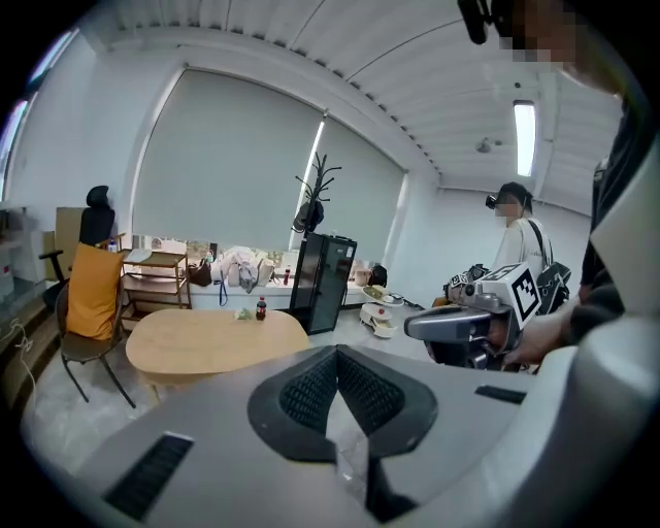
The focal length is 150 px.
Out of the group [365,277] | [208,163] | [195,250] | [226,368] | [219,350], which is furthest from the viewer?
[365,277]

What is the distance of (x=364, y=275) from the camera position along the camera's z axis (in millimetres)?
2532

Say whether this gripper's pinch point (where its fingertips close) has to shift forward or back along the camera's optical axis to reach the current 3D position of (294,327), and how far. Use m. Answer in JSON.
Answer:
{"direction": "forward", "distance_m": 0.878}

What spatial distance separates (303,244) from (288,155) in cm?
108.2

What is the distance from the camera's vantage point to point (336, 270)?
1.551m

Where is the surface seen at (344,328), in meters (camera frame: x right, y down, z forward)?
(0.159, 0.819, 1.899)

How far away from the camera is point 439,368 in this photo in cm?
6.3

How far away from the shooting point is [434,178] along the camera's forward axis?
2.594 m

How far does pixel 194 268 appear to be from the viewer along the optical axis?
1.171m

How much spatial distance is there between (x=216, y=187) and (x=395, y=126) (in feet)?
7.968

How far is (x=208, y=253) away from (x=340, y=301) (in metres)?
1.516

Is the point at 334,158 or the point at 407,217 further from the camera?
the point at 407,217

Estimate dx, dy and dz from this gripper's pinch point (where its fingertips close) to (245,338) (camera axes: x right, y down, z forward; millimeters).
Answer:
(-487, 359, 640)

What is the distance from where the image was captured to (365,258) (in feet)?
8.366

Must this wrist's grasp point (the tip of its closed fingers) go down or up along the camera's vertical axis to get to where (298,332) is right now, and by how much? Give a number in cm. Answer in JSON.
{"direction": "down", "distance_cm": 38.8}

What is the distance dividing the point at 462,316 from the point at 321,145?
83.58 inches

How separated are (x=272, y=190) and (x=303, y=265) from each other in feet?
3.005

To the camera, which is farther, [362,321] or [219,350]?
[362,321]

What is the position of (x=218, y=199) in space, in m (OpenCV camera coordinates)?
(-1.149, -0.654, 1.291)

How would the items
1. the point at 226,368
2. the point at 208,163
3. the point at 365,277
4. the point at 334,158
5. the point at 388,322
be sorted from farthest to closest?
the point at 365,277 → the point at 388,322 → the point at 334,158 → the point at 208,163 → the point at 226,368

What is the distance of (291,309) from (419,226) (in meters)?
2.764

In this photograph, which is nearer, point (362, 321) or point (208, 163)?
point (208, 163)

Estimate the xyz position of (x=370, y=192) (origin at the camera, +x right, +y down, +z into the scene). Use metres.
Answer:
(0.580, -1.097, 2.201)

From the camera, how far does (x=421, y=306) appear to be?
3057 millimetres

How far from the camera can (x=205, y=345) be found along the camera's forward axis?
59.6 cm

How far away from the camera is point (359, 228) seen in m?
2.286

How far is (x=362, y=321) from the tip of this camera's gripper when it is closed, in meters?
2.216
